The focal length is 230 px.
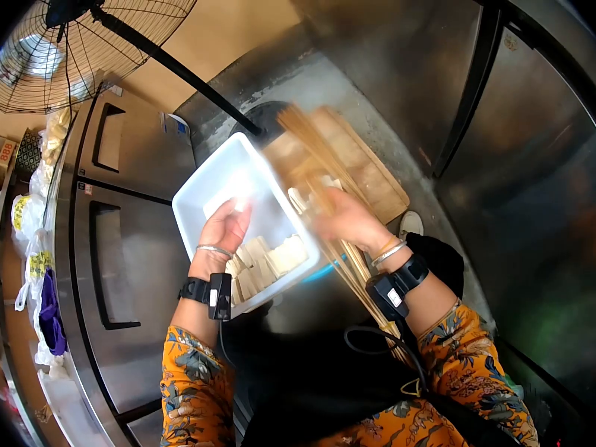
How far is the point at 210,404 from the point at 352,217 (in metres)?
0.330

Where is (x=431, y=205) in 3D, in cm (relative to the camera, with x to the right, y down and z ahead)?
(49.7, -7.0, 75.0)

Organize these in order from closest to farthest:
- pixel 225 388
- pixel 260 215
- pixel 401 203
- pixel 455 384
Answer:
pixel 455 384 → pixel 225 388 → pixel 401 203 → pixel 260 215

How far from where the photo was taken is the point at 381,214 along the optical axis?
1.489 feet

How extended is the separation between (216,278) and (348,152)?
0.382 metres

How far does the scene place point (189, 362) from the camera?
0.255m

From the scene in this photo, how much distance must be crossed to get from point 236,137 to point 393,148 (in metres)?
0.642

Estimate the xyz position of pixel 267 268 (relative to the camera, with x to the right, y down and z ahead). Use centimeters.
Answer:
(-6.2, 9.2, 45.5)

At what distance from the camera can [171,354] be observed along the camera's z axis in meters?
0.251

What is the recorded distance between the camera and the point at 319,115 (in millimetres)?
535

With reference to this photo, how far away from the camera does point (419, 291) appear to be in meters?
0.266

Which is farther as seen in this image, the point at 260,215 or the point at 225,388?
the point at 260,215

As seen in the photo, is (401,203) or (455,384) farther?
(401,203)

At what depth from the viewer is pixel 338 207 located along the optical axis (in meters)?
0.332

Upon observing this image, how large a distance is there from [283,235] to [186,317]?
11.62 inches

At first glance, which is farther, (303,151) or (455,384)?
(303,151)

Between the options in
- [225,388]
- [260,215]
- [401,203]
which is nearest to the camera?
[225,388]

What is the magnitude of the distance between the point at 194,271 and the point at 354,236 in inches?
9.86

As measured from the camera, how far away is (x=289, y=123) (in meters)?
0.557

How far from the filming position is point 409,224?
723 mm

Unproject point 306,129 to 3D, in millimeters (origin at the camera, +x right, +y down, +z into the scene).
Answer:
(21, -233, 534)

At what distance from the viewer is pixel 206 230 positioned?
0.363m

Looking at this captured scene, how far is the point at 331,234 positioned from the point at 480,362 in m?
0.286
